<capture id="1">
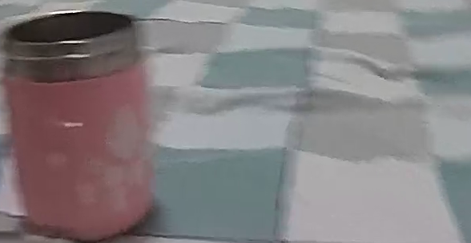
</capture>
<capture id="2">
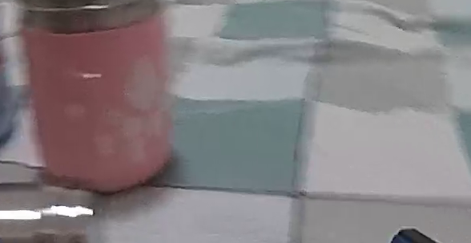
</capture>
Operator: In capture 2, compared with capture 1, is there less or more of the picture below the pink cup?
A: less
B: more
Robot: B: more
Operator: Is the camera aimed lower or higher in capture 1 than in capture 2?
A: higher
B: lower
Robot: A: higher
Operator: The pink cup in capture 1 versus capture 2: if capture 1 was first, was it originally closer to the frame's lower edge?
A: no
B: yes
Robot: B: yes
